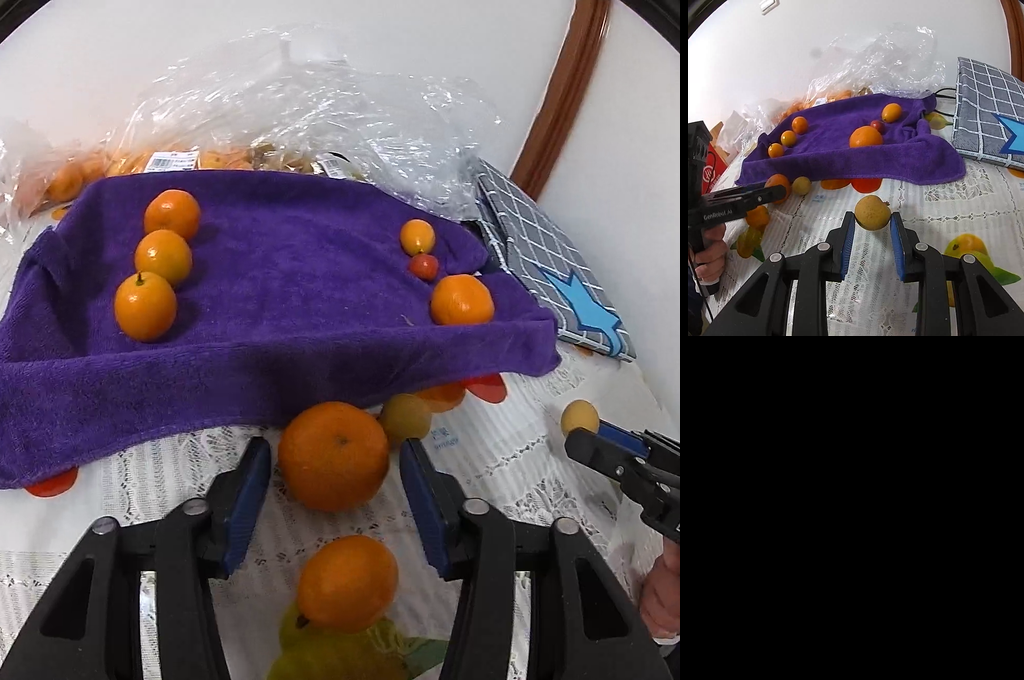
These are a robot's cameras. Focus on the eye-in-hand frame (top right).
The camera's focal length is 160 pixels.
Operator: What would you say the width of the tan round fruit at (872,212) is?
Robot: In reality, the tan round fruit at (872,212) is 27 millimeters wide.
